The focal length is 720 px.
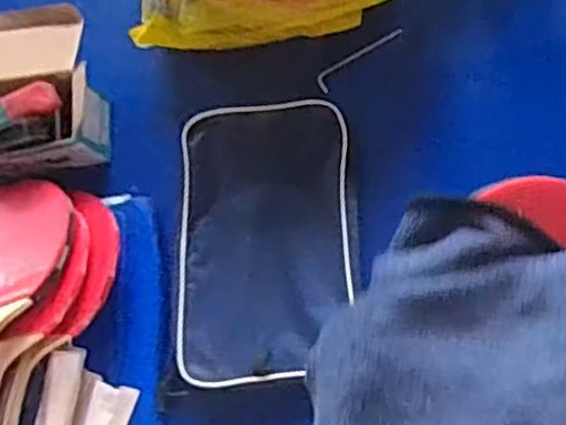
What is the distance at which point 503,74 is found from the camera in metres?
0.74

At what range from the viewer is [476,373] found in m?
0.27

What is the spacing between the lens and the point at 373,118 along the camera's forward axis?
759mm

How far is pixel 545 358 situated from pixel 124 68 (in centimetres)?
64.6

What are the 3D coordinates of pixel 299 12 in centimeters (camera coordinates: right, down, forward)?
(2.0, -21.1, 76.8)

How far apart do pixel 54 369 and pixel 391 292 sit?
0.52 m

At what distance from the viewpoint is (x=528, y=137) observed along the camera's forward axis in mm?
729

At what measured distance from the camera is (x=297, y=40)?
785 mm

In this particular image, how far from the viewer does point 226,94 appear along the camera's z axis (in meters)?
0.80

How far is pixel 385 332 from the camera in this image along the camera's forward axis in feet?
0.90

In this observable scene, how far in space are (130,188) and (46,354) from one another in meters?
0.18

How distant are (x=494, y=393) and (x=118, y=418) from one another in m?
0.52

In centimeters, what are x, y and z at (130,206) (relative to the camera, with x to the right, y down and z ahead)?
(-14.5, -0.9, 79.6)

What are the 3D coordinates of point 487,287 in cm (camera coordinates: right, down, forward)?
(8.3, 3.1, 28.6)

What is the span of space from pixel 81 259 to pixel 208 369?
15.2 centimetres

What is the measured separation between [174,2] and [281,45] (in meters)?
0.12

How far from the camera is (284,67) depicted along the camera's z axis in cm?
78.6

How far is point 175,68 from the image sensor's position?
32.02 inches
